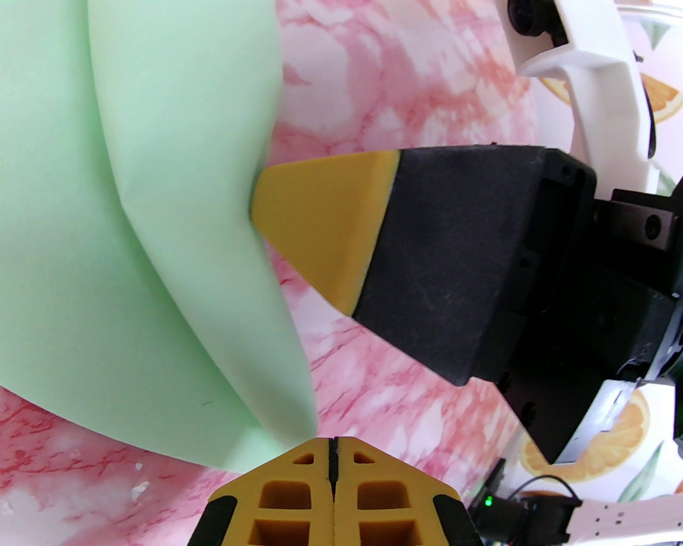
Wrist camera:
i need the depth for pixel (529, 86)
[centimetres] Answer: approx. 43.0 centimetres
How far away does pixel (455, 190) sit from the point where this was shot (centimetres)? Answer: approx. 6.7 centimetres
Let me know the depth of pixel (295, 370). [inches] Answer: approx. 4.3 inches
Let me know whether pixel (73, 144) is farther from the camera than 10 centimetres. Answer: no
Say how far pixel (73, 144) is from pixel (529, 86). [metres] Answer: approx. 0.581 metres
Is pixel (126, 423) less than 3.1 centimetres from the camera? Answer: no
